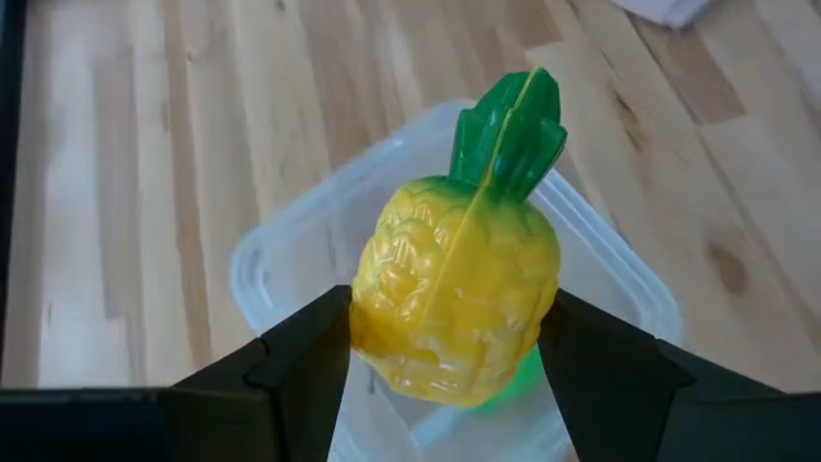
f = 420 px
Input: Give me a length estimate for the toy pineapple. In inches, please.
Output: Roughly 3.1 inches.
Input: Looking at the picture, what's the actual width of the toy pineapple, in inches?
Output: Roughly 1.6 inches.
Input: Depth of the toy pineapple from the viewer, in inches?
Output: Roughly 3.3 inches.
